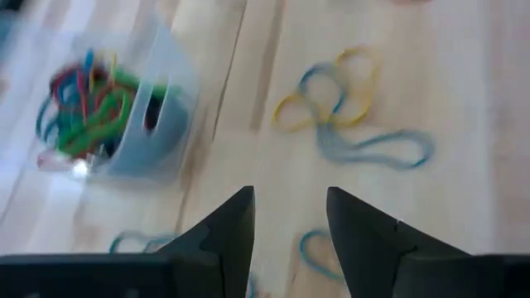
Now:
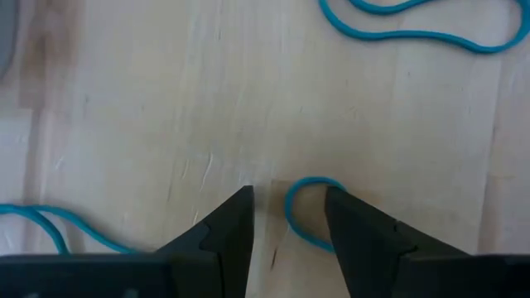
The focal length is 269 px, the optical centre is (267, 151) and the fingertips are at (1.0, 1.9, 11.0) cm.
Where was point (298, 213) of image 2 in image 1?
[308, 252]
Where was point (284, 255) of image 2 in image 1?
[300, 277]
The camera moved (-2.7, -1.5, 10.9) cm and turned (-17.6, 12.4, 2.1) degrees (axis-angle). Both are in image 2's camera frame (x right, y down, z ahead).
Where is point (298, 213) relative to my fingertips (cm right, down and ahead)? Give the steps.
Same point in image 1: (308, 252)
Lens distortion: small
With the camera's turn undone = (308, 252) rotated by (17.6, -12.4, -2.1) degrees = (250, 164)
Shift in y = 164 − 213 = -49 px
Pixels from centre = 164 − 151 = 13 px
Depth = (focal length × move down − pixels from centre × move ahead) / shift = (269 × (-1.5) − 13 × 10.9) / (-49) = (-403.5 − 141.7) / (-49) = -545.2 / (-49) = 11.1 cm
Right of the camera = (x − centre x) × depth / focal length = (298 − 267) × 11.1 / 269 = 1.3 cm
Down from the camera = (y − centre y) × depth / focal length = (213 − 151) × 11.1 / 269 = 2.6 cm
From the fingertips = (right, down, depth) − fingertips = (1.3, 2.6, 11.1) − (1.0, 1.9, 11.0) = (0.3, 0.7, 0.1) cm
Between the fingers? yes
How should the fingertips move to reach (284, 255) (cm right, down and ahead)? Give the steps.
Same point in image 1: (300, 277)
Lens distortion: small
With the camera's turn undone = (300, 277) rotated by (17.6, -12.4, -2.1) degrees = (244, 186)
Shift in y = 186 − 255 = -69 px
Pixels from centre = 186 − 151 = 35 px
Depth = (focal length × move down − pixels from centre × move ahead) / shift = (269 × (-1.5) − 35 × 10.9) / (-69) = (-403.5 − 381.5) / (-69) = -785 / (-69) = 11.4 cm
Right of the camera = (x − centre x) × depth / focal length = (284 − 267) × 11.4 / 269 = 0.7 cm
Down from the camera = (y − centre y) × depth / focal length = (255 − 151) × 11.4 / 269 = 4.4 cm
From the fingertips = (right, down, depth) − fingertips = (0.7, 4.4, 11.4) − (1.0, 1.9, 11.0) = (-0.3, 2.5, 0.4) cm
Between the fingers? no
